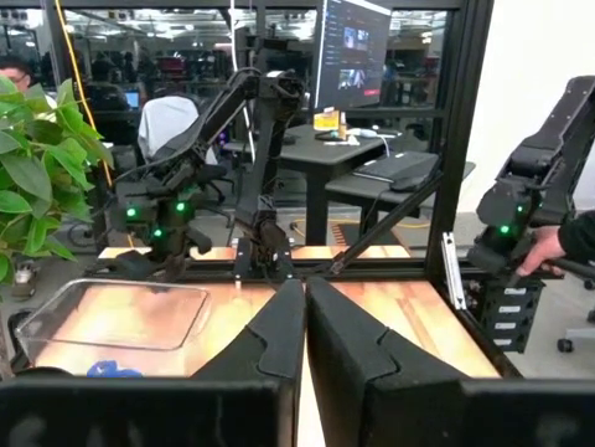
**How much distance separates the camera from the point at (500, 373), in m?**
~0.61 m.

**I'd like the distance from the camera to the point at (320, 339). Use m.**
~0.08 m.

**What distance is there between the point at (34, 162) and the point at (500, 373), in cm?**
~65 cm.

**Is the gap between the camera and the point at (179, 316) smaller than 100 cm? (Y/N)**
Y.

